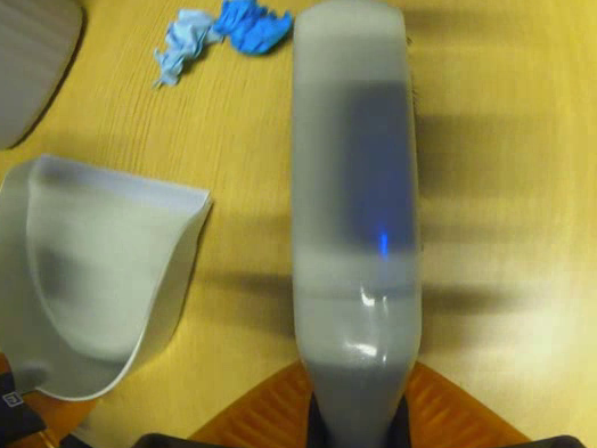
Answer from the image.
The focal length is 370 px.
I want the one farther from the camera, the desk located at [590, 131] or the broom located at [353, 198]. That's the desk.
The spot at pixel [269, 368]: how much farther than the spot at pixel [477, 341]? The spot at pixel [269, 368] sits 33 mm further back.
Please tell me the depth of the spot at pixel [332, 388] as seen from the camera. Looks like 99 mm.
What depth would a depth sensor at the camera report for the dustpan located at [108, 252]? Around 222 mm.
Looking at this photo, what's the depth of the spot at pixel [266, 147]? Looks like 197 mm.
Camera-wise, the spot at pixel [521, 8] or the spot at pixel [57, 219], which is closer? The spot at pixel [521, 8] is the nearer one.
What is the depth value of the spot at pixel [55, 100]? That's 250 mm.
